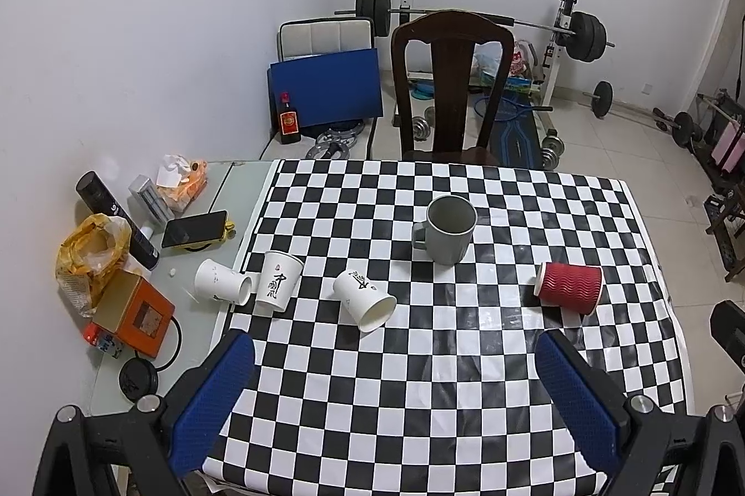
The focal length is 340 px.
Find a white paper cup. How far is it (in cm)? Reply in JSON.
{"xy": [370, 304], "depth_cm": 48.5}
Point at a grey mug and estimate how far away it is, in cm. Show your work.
Pixel: (456, 212)
Opposite edges: (430, 259), (458, 196)
Size in pixels = sqrt((458 - 430)^2 + (259 - 196)^2) = 69 px
Physical size ≈ 11.9 cm
Distance = focal length * physical size / size in pixels = 340 * 11.9 / 69 = 58.6 cm
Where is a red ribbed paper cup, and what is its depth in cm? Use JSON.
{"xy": [570, 287], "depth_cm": 49.8}
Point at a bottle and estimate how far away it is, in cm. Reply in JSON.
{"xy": [290, 134], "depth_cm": 126.4}
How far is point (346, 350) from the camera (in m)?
0.509
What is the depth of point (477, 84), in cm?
203.6
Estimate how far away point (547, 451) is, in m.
0.396
